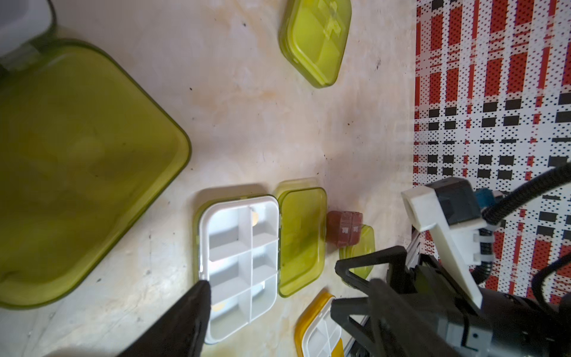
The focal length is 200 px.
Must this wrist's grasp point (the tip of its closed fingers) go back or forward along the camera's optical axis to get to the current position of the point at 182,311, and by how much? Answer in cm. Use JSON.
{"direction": "back", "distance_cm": 2.3}

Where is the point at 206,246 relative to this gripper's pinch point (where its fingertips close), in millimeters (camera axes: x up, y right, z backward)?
(8, -53, -35)

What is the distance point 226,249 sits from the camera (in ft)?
0.471

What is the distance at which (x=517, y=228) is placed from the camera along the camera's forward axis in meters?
0.448

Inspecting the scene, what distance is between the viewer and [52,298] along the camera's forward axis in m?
0.088

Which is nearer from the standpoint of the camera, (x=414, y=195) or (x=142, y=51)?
(x=142, y=51)

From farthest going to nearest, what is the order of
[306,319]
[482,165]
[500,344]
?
1. [482,165]
2. [306,319]
3. [500,344]

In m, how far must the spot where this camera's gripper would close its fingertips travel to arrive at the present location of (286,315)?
0.148

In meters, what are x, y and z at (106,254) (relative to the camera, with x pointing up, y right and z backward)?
(-0.037, -0.093, -0.102)

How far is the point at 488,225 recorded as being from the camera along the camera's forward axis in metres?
0.153

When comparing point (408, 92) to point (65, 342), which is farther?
point (408, 92)

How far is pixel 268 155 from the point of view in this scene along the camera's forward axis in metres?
0.178

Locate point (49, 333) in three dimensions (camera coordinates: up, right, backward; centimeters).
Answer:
(-7.0, -11.4, -9.5)

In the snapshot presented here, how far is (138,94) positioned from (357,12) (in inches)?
11.00

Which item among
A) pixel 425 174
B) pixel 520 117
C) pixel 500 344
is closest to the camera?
pixel 500 344

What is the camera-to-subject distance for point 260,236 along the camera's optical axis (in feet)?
0.533

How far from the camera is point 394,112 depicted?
382 mm

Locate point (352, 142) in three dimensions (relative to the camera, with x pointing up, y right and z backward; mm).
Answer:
(45, 91, -279)

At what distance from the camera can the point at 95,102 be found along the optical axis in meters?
0.097

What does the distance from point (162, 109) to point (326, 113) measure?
16.8 centimetres

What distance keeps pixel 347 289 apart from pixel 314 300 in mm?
84

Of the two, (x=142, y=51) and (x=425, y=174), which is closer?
(x=142, y=51)

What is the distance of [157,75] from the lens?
0.382 feet

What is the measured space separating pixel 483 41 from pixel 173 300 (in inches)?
25.87

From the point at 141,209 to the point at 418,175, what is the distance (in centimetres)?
63.9

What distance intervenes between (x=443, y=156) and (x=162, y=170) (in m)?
0.619

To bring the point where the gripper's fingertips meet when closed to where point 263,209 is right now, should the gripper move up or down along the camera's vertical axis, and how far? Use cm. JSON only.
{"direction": "up", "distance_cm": 2.5}
